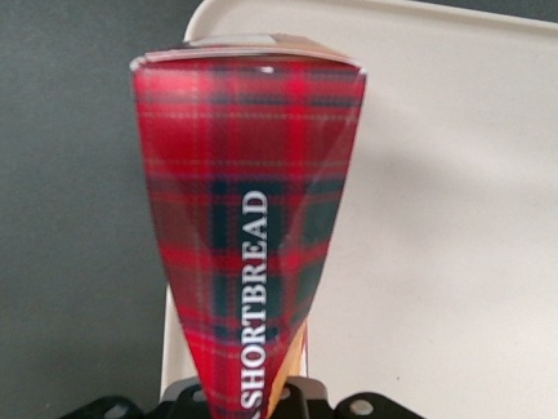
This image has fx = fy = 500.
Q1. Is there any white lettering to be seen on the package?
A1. Yes, there is white lettering.

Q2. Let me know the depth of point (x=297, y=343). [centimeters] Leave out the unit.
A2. 11.7

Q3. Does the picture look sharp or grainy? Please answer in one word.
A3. Grainy

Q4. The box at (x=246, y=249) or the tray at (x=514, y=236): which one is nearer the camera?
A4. box

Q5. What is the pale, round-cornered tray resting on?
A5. The pale tray is resting on a dark grey surface.

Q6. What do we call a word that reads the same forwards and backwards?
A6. A word that reads the same forwards and backwards is called a palindrome.

